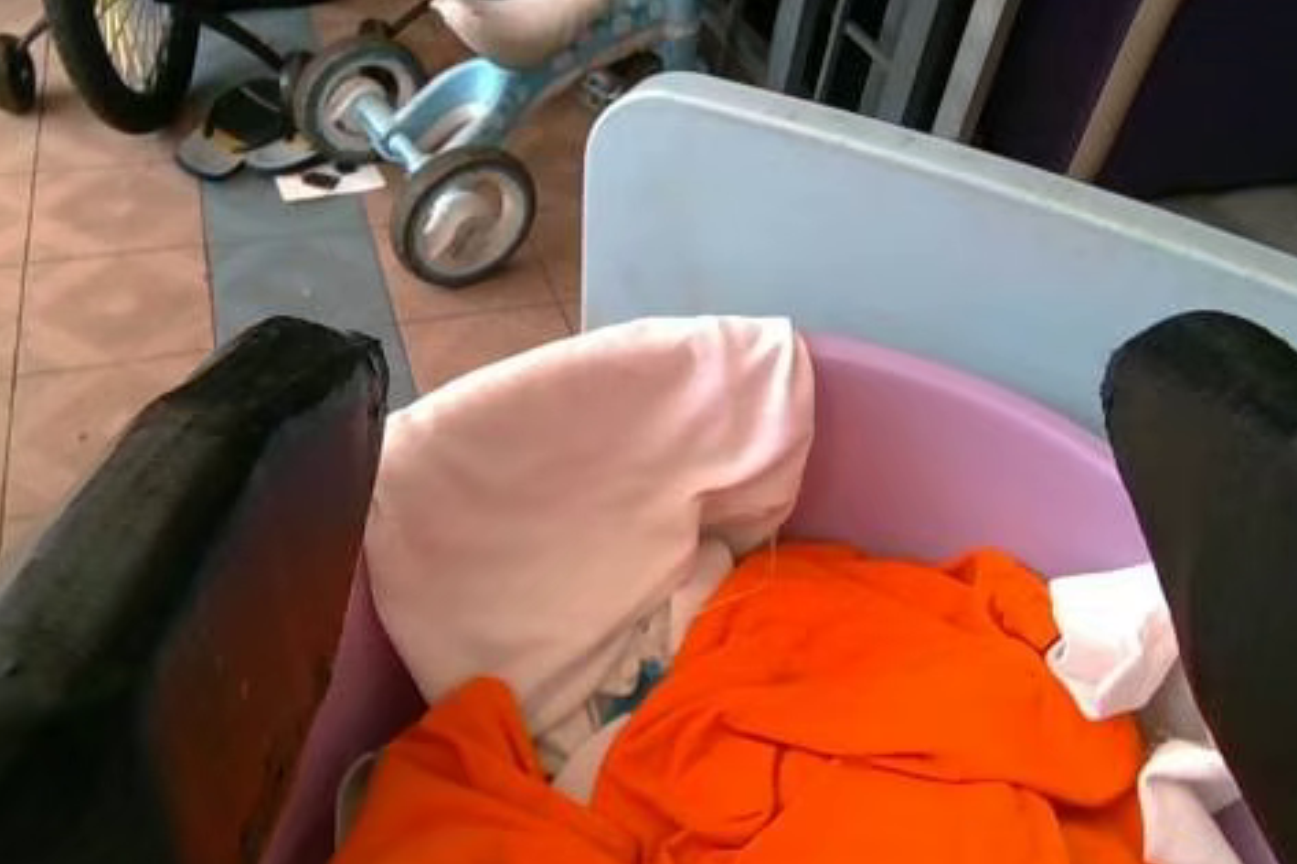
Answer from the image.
1. To slip past the white cloth at (1117, 654) without contact, should the gripper travel along the left or right part of the frame?
left
2. Which side edge of the image is the orange cloth at (859, 772) close to, left or right?
right
